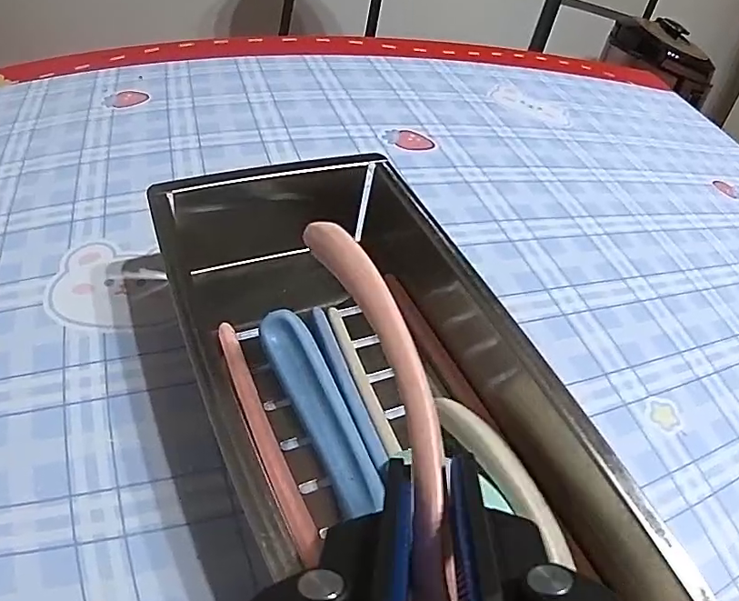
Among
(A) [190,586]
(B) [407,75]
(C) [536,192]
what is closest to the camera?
(A) [190,586]

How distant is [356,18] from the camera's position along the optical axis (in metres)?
1.094

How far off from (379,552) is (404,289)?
142mm

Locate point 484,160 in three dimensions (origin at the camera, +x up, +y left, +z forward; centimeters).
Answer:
(8.5, -6.7, 32.5)

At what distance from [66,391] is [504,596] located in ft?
0.527

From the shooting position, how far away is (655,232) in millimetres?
307

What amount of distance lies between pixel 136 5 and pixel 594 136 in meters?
0.964

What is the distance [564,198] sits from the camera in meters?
0.312

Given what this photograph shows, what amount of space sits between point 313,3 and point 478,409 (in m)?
1.088

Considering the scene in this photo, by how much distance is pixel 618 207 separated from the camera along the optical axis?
319mm

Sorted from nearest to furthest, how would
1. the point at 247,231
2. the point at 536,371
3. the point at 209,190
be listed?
the point at 536,371
the point at 209,190
the point at 247,231

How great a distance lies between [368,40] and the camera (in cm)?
44.6

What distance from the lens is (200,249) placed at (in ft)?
0.704

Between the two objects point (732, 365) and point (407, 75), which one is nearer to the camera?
point (732, 365)

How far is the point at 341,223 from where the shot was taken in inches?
9.46

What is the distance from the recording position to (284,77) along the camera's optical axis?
14.39 inches

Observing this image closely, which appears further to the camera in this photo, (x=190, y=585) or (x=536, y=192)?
(x=536, y=192)

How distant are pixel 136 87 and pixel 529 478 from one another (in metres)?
0.333

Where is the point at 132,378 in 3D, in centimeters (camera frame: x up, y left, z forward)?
(-2.6, 8.3, 18.2)

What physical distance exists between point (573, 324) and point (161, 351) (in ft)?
0.561

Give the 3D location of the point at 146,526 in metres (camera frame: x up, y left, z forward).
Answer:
(-0.065, 0.067, 0.147)

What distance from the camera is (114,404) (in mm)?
174
